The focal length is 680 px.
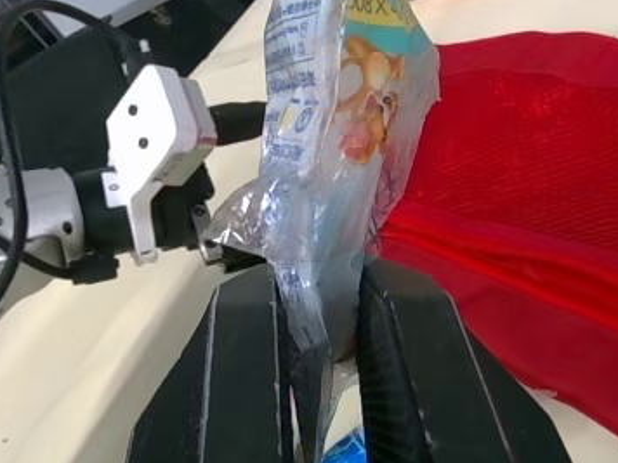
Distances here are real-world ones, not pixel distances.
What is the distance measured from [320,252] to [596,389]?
18.0 centimetres

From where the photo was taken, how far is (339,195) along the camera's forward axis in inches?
3.47

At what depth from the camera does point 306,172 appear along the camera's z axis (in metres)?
0.089

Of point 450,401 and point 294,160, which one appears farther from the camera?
point 294,160

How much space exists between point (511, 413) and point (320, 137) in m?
0.041

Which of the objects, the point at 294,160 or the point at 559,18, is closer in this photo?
the point at 294,160

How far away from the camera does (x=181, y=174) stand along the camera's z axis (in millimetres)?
271

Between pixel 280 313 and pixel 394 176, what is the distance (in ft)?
0.099

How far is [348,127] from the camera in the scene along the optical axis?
3.55 inches

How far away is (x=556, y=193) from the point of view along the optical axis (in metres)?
0.305

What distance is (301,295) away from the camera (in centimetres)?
8.4

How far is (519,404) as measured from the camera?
6.9 cm

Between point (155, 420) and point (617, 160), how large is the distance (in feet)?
0.929

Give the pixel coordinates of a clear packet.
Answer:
(342, 58)

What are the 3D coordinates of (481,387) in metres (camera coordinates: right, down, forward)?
(0.017, 0.016, 0.069)

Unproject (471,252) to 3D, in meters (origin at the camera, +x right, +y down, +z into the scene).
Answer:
(0.069, 0.009, 0.301)

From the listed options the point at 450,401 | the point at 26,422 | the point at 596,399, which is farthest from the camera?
the point at 26,422

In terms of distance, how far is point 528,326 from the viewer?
0.262 meters
